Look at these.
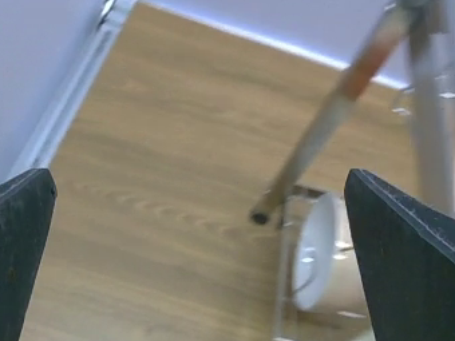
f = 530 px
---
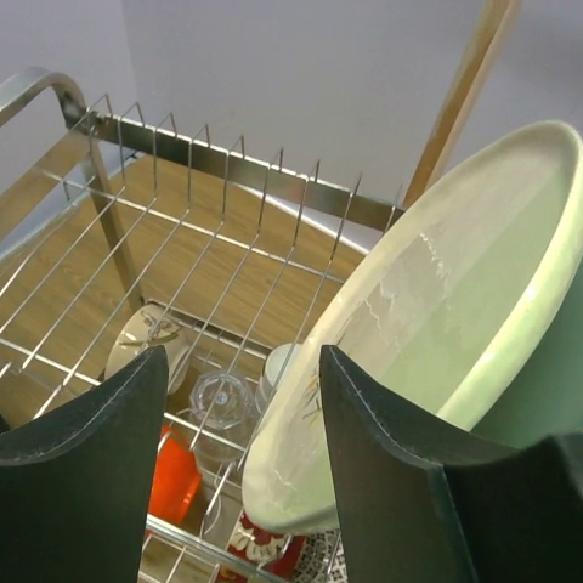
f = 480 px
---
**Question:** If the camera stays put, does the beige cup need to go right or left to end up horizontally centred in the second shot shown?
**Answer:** Right.

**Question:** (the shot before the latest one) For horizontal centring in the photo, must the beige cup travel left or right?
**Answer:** Left.

